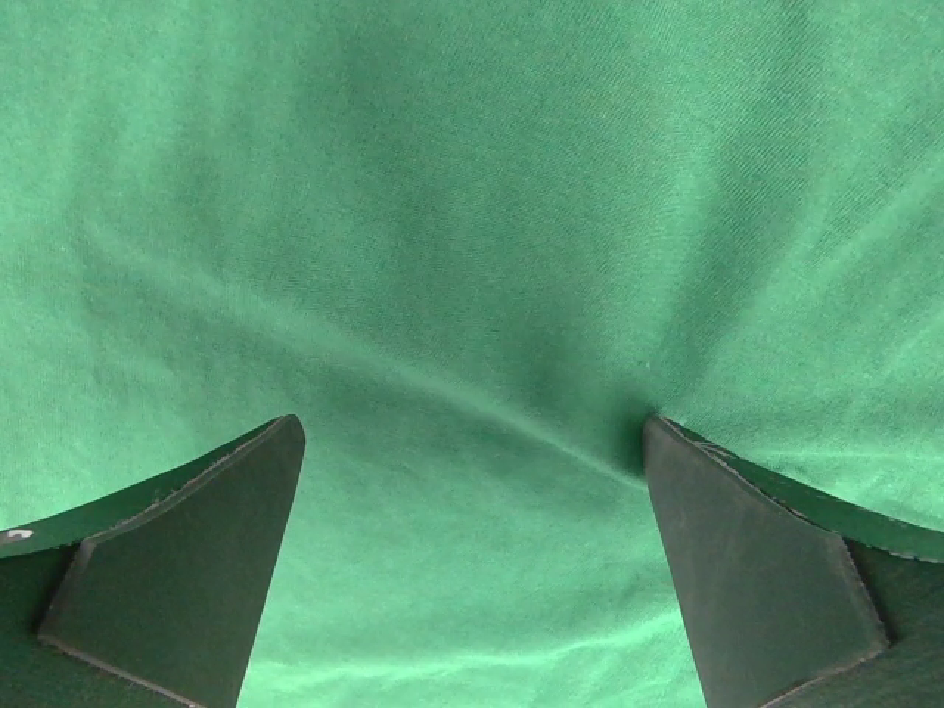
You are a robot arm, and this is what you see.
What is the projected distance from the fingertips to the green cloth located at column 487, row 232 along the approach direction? About 1.5 cm
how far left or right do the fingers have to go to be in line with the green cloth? Right by 0.7 cm
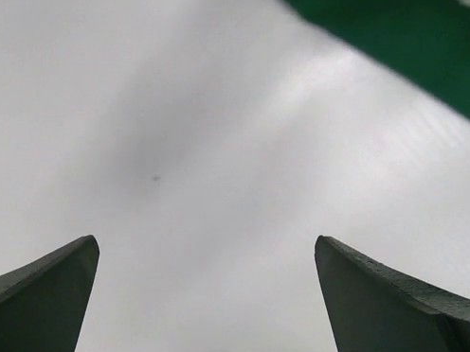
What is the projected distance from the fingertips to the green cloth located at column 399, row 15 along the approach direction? About 16.7 cm
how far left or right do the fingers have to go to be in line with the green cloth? Right by 13.3 cm
